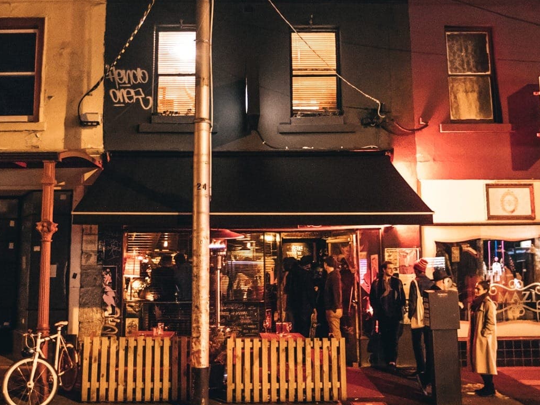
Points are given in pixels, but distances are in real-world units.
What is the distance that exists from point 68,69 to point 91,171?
6.97 feet

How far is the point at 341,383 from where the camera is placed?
883cm

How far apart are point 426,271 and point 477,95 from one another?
4018 mm

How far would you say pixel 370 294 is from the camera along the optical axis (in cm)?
1156

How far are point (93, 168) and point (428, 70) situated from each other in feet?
22.5

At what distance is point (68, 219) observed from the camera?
11.5 meters

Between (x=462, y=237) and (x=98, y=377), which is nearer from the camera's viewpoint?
(x=98, y=377)

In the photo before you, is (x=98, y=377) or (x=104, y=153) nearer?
(x=98, y=377)

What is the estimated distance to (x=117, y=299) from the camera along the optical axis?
11.3m

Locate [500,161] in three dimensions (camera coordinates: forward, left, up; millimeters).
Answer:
(11991, -4532, 829)

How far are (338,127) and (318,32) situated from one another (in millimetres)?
2057

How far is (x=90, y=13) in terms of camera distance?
1165cm

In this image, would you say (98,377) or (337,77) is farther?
(337,77)

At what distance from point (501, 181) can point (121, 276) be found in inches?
298

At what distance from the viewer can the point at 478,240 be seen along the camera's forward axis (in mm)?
11906

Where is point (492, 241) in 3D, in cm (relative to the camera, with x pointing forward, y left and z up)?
(1198, -432, -74)

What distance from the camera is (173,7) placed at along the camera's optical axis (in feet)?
38.8

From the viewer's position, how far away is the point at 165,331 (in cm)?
1057

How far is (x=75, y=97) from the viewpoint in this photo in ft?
37.7

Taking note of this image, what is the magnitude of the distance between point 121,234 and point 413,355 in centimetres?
597

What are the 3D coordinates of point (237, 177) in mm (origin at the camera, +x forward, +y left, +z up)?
(10909, 598, 464)
